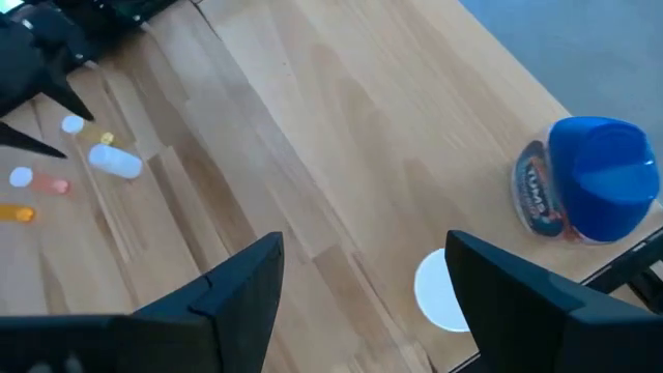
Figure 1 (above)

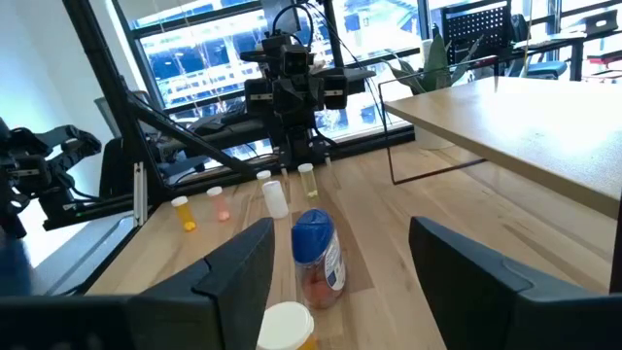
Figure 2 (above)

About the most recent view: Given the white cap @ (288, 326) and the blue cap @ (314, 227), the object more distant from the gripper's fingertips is the blue cap.
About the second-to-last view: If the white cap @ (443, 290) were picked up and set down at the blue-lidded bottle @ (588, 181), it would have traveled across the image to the right.
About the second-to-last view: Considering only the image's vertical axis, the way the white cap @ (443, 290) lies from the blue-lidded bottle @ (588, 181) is down.
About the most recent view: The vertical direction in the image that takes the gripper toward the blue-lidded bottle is down.
